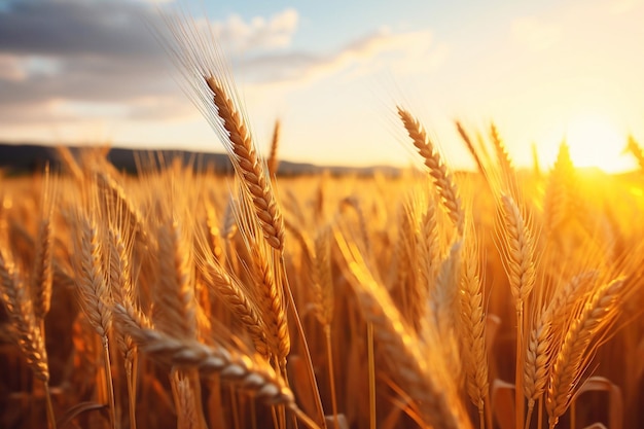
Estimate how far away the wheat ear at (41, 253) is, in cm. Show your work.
Endpoints: (46, 166), (43, 322)
True span ≈ 10.8 cm
Span in the image = sqrt((46 - 43)^2 + (322 - 166)^2) = 156 px
Focal length ≈ 620 px
Depth = focal length * true span / span in the image = 620 * 10.8 / 156 = 42.9 cm
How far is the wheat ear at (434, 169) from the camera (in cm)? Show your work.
Endpoints: (398, 106), (461, 230)
True span ≈ 8.5 cm
Span in the image = sqrt((461 - 398)^2 + (230 - 106)^2) = 139 px
Depth = focal length * true span / span in the image = 620 * 8.5 / 139 = 37.9 cm
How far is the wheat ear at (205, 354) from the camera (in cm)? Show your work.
Endpoints: (116, 320), (292, 393)
True span ≈ 7.6 cm
Span in the image = sqrt((292 - 116)^2 + (393 - 320)^2) = 191 px
Depth = focal length * true span / span in the image = 620 * 7.6 / 191 = 24.7 cm
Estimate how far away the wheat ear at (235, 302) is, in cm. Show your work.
Endpoints: (202, 262), (269, 354)
True span ≈ 6.0 cm
Span in the image = sqrt((269 - 202)^2 + (354 - 262)^2) = 114 px
Depth = focal length * true span / span in the image = 620 * 6.0 / 114 = 32.6 cm
